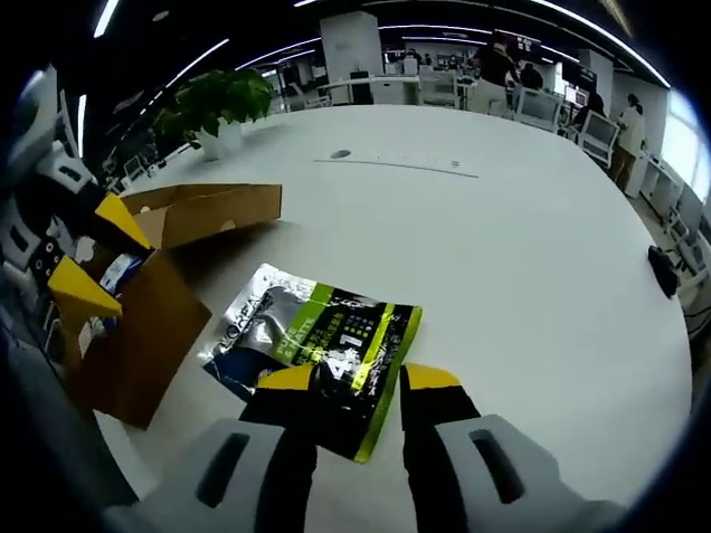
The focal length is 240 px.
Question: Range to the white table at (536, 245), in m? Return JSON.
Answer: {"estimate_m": 0.206}

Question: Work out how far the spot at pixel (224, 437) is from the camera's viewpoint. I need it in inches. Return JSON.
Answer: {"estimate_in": 1.9}

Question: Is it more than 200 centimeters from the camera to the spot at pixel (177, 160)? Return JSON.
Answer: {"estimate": false}

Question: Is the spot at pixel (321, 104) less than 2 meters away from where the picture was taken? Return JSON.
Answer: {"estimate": false}

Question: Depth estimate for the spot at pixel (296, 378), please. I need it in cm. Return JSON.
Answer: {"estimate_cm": 9.1}

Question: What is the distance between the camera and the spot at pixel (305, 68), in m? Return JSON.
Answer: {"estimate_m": 4.012}

